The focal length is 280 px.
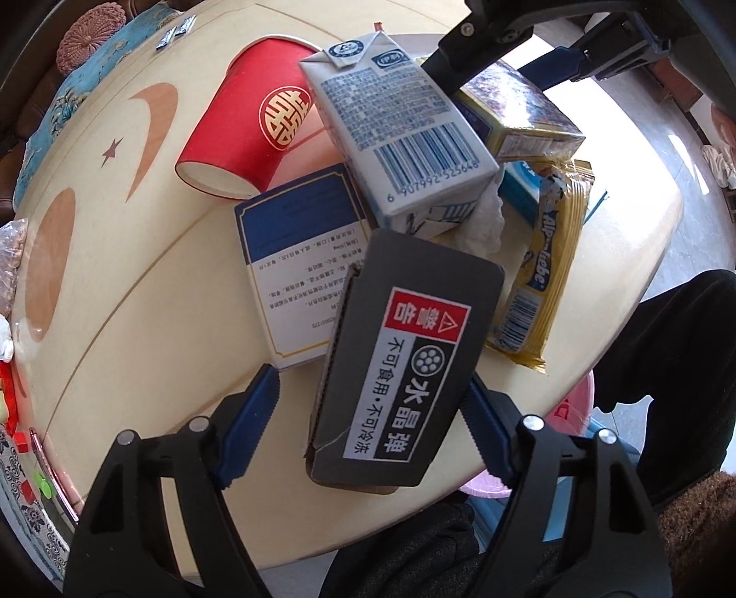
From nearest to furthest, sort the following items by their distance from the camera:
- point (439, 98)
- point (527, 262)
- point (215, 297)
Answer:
point (439, 98) < point (527, 262) < point (215, 297)

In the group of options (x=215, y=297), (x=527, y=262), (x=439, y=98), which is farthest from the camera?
(x=215, y=297)

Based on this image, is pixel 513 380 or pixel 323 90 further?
pixel 513 380

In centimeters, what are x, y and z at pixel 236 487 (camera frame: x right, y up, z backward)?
(-8.0, -11.6, -12.8)

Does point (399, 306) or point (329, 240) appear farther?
point (329, 240)

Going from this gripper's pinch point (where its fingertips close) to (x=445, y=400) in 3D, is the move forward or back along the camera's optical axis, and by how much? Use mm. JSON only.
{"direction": "back", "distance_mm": 36}

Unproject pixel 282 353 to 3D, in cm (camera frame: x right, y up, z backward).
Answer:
(-3.7, -2.5, -11.7)

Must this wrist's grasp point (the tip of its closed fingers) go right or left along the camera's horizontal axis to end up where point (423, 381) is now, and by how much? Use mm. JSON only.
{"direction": "right", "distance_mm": 19}

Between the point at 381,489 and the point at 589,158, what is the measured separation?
251 millimetres

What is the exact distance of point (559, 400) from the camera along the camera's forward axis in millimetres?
127

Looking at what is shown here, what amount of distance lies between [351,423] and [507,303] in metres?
0.09

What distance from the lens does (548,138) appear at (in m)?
0.08

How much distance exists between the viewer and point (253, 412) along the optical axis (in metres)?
0.08

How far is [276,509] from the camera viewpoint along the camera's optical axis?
0.13 metres

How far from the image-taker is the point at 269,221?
125 mm

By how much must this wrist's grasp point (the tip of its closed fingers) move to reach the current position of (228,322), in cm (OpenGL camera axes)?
(-7.6, 2.0, -1.1)

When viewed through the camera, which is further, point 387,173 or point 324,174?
point 324,174

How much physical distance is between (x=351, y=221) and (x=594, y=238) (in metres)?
0.15

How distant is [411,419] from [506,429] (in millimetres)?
37

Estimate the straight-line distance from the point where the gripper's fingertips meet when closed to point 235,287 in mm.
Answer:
84

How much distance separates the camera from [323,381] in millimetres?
97

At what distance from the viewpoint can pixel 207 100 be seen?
17.0 cm

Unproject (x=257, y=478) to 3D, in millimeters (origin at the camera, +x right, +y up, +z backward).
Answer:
(-64, -105, -129)

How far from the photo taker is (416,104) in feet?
0.26

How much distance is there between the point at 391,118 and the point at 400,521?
19.4cm

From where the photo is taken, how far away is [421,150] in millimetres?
79
